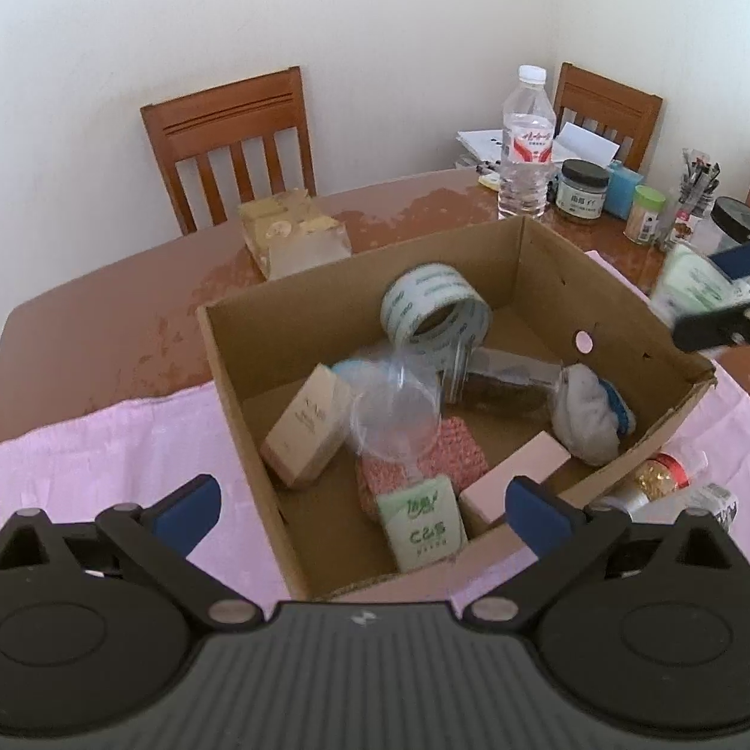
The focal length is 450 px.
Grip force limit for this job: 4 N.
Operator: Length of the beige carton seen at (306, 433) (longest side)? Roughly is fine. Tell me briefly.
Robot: Best guess, 8 cm.
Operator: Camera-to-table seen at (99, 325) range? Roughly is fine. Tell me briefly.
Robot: Roughly 45 cm.
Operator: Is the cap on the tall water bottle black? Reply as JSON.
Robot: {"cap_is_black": false, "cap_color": "white"}
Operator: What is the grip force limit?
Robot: The grip force limit is 4 N.
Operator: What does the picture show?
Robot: A gripper faces an open cardboard box of assorted household items on a wooden table, with chairs and a water bottle behind it.
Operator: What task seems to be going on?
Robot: Sorting items in or out of a box
